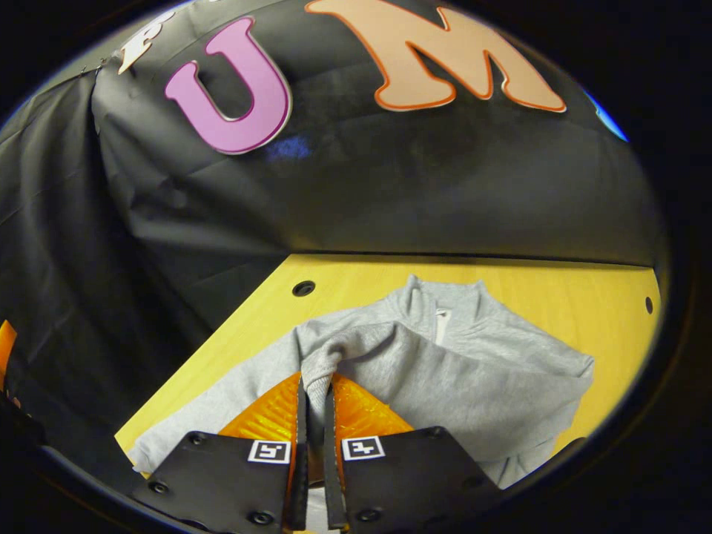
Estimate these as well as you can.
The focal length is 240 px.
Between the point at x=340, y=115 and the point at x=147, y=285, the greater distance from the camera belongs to the point at x=147, y=285.
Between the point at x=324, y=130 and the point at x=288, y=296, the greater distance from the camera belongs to the point at x=288, y=296.
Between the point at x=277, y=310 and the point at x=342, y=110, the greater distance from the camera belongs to the point at x=277, y=310.
